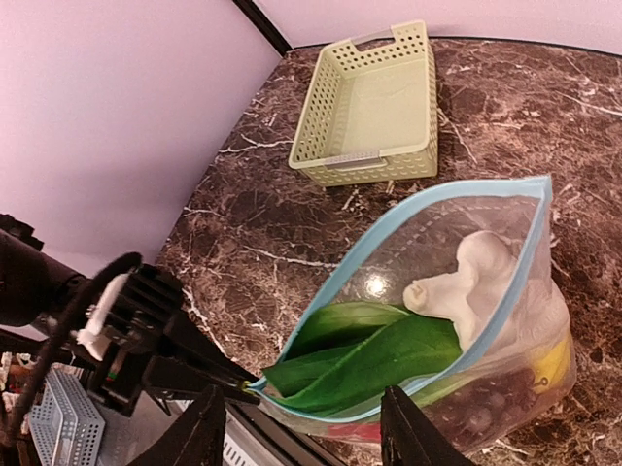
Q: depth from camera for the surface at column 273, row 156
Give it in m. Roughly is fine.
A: 0.65 metres
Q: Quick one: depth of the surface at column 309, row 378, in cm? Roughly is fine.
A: 18 centimetres
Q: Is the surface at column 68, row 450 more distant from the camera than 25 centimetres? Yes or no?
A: yes
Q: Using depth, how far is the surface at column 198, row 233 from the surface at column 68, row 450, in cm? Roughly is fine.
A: 61 centimetres
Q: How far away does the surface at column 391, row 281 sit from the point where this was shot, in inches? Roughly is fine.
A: 8 inches
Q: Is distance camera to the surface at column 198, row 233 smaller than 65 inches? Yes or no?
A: yes
